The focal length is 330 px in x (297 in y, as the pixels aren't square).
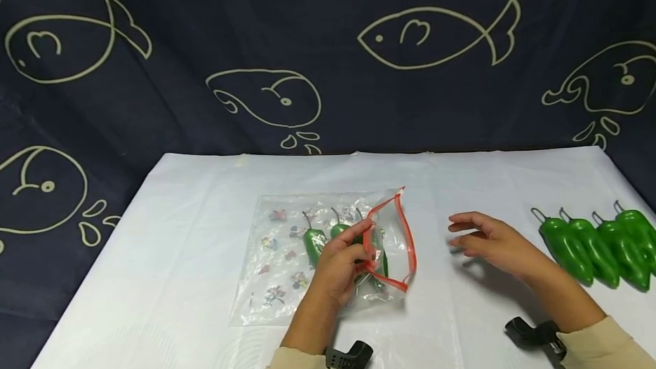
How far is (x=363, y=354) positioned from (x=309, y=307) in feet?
0.307

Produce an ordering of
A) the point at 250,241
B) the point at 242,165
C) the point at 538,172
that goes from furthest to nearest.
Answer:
the point at 242,165, the point at 538,172, the point at 250,241

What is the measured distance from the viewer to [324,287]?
0.416 metres

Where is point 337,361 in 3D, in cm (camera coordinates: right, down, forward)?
(1.1, 24.1, 39.2)

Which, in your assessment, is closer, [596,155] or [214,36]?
[214,36]

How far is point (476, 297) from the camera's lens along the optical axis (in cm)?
47.8

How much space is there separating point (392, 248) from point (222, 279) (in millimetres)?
286

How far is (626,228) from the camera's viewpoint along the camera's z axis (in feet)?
1.637

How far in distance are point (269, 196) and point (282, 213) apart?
2.08 inches

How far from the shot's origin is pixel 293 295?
51.6 cm

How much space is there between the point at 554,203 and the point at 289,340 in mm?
528

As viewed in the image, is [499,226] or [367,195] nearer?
[499,226]

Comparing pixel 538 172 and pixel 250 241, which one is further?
pixel 538 172

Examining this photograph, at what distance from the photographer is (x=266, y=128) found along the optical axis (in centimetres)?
69.7

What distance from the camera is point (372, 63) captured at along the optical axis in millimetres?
530

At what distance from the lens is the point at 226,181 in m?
0.715

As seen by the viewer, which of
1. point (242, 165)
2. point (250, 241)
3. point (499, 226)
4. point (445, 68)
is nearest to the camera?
point (499, 226)

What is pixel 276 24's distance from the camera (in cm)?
49.1

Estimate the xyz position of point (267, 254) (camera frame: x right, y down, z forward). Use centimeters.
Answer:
(-10.3, 13.3, 56.5)

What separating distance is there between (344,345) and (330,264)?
0.135m

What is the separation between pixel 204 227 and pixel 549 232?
609mm

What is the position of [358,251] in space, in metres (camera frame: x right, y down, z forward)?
(0.041, 0.101, 0.440)

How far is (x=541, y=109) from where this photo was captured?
59.1 centimetres
